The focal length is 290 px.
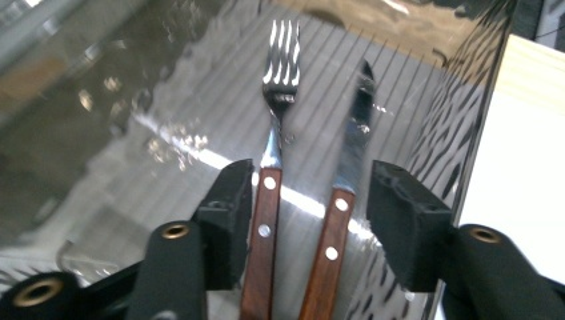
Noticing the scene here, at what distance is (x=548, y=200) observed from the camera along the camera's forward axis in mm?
178

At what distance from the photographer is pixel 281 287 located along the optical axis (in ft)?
0.503

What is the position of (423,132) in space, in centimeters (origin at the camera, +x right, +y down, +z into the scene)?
(9.3, -1.8, 19.0)

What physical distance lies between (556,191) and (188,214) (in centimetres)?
22.6

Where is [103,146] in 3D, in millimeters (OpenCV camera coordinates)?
(-93, -7, 150)

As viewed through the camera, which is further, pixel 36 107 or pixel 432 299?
pixel 36 107

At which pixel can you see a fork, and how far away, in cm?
(271,175), 16.7 cm

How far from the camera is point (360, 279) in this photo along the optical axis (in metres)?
0.155

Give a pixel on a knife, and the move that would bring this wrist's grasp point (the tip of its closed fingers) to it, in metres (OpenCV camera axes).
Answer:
(343, 200), offset (0.026, 0.017, 0.053)

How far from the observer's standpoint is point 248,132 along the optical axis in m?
0.187

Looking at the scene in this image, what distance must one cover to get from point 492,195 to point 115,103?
8.74 inches

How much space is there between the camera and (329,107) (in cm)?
19.9

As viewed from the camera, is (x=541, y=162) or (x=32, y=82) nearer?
(x=32, y=82)

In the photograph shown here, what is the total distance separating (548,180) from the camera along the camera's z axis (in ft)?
0.602

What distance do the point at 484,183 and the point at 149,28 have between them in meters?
0.214

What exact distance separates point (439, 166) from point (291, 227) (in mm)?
83

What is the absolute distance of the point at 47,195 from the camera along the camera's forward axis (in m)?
0.156

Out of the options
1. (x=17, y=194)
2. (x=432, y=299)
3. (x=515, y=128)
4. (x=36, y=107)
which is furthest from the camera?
(x=515, y=128)

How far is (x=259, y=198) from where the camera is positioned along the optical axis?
0.528ft
